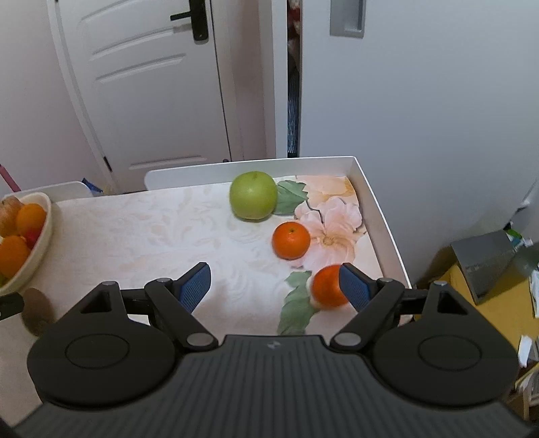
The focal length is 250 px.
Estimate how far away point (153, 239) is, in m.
0.27
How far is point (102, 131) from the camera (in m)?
1.10
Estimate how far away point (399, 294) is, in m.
0.08
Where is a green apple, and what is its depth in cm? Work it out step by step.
Pixel: (253, 190)
Edge pixels: (229, 195), (277, 195)
Size in pixels = 277 - 229 = 48 px
Actual size: about 5.0 cm
Distance = focal length * actual size / size in pixels = 250 * 5.0 / 48 = 26.0 cm
